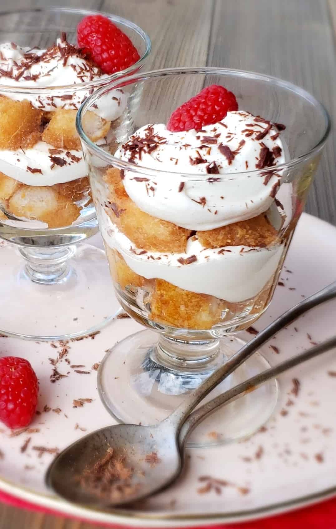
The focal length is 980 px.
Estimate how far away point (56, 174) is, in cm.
37.4
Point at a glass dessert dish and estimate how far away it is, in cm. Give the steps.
Location: (198, 232)
Endpoints: (190, 440), (219, 70)
Size in the image = √((219 - 190)² + (440 - 70)²) = 371 px
Physical size ≈ 12.6 cm
Distance = focal length × physical size / size in the image = 980 × 12.6 / 371 = 33.3 cm
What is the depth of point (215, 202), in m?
0.31
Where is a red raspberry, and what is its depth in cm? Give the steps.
Location: (203, 109)
Endpoints: (167, 127), (233, 95)
Size in the image = √((233 - 167)² + (127 - 95)²) = 73 px
Physical size ≈ 2.6 cm
Distance = focal length × physical size / size in the image = 980 × 2.6 / 73 = 34.9 cm
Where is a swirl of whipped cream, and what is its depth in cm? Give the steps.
Location: (208, 168)
Endpoints: (124, 180), (284, 161)
Size in the image = √((284 - 124)² + (180 - 161)²) = 161 px
Physical size ≈ 5.2 cm
Distance = focal length × physical size / size in the image = 980 × 5.2 / 161 = 31.7 cm
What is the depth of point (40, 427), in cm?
34.2
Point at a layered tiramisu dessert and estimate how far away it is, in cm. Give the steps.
Location: (196, 214)
Endpoints: (177, 326), (217, 87)
Size in the image = √((217 - 177)² + (326 - 87)²) = 242 px
Physical size ≈ 8.0 cm
Distance = focal length × physical size / size in the image = 980 × 8.0 / 242 = 32.4 cm
